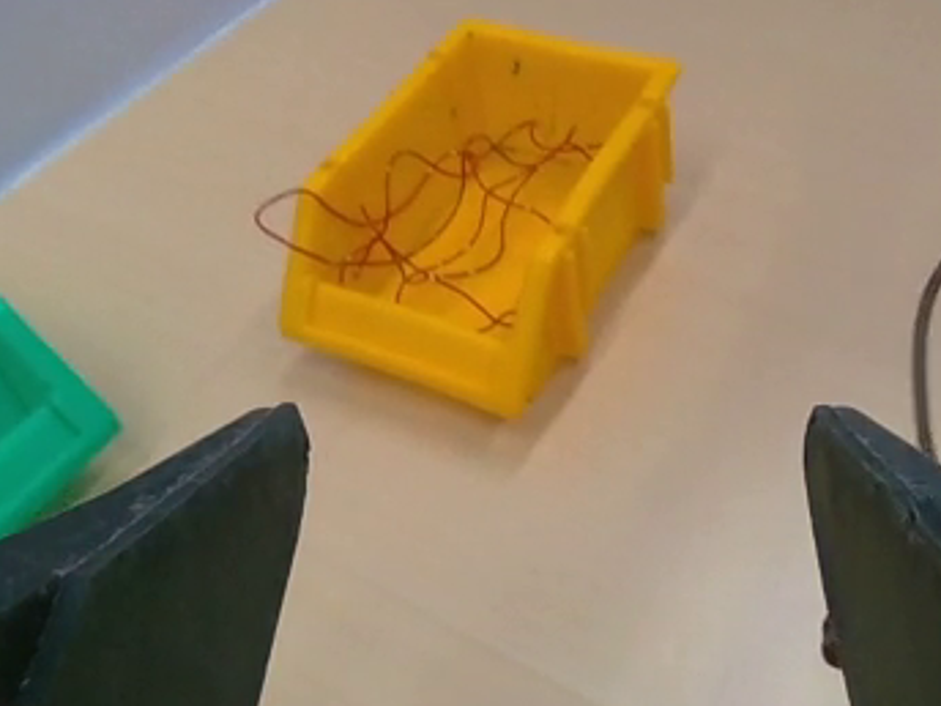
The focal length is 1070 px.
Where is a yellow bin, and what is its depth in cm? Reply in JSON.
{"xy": [463, 236], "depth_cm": 53.2}
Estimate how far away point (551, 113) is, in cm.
53.8
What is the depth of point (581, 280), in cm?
44.6
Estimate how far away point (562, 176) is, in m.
0.552
